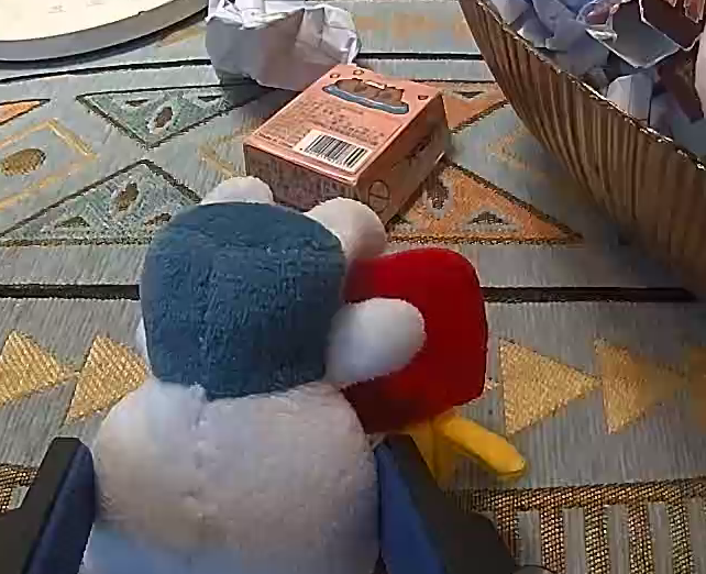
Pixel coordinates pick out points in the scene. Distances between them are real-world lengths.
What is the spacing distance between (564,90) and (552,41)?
0.055 m

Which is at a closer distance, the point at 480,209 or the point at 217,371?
the point at 217,371

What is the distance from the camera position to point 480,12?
151 millimetres

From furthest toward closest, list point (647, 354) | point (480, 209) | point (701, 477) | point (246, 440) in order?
point (480, 209) → point (647, 354) → point (701, 477) → point (246, 440)

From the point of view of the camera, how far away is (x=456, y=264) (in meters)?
0.124

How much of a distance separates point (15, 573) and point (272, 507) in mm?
42

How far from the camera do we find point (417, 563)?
90 millimetres

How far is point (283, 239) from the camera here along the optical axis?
0.104m

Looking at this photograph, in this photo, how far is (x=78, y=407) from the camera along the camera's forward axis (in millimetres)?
157

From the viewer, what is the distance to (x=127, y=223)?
20.2 centimetres

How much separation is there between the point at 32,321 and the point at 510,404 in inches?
5.13

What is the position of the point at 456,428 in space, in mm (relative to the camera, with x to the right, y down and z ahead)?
(21, 28, 132)

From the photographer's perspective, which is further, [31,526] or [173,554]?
[173,554]

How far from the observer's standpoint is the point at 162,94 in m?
0.254

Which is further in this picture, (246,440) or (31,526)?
(246,440)

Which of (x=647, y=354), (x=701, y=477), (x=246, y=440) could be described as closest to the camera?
(x=246, y=440)

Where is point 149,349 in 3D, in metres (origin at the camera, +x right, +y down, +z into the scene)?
(-0.034, 0.010, 0.109)

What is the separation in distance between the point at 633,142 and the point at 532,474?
2.95 inches

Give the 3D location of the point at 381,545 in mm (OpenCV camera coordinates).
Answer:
(6, 43, 109)

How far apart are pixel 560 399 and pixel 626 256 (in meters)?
0.057

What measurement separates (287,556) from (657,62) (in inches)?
5.11

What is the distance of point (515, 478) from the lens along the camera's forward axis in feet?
0.479

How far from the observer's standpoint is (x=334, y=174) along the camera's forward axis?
0.613 feet
